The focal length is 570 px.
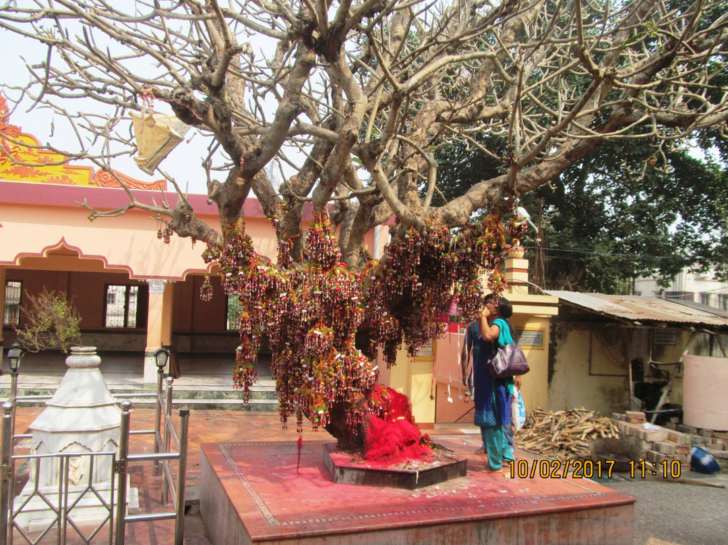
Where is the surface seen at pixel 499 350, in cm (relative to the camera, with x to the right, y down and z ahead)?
(128, 73, 534)

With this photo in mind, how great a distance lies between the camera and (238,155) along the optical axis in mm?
4957

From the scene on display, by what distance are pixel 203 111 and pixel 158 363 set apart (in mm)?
2419

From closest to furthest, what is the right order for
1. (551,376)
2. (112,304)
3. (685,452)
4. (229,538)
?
(229,538) < (685,452) < (551,376) < (112,304)

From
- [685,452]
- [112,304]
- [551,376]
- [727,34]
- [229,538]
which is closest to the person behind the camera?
[229,538]

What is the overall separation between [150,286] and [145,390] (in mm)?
2272

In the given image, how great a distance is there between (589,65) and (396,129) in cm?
156

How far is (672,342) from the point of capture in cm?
1041

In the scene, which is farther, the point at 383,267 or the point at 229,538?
the point at 383,267

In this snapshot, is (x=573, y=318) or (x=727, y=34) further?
(x=573, y=318)

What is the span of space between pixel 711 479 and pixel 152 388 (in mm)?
9769

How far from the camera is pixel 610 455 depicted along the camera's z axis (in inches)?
305

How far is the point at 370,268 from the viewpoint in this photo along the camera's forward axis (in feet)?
16.9

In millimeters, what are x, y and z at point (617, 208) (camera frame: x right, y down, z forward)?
(7785, -1959, 17422)

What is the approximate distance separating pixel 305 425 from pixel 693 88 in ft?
38.5

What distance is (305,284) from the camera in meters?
4.63

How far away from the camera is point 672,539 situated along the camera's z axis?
504 cm

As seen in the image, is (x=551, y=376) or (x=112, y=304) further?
(x=112, y=304)

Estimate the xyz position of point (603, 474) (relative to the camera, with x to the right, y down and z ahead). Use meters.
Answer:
(3.10, 2.61, 7.32)

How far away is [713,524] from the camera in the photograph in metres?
5.46

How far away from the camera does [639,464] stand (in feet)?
24.1

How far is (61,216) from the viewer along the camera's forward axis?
39.0 ft

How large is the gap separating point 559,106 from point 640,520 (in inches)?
162
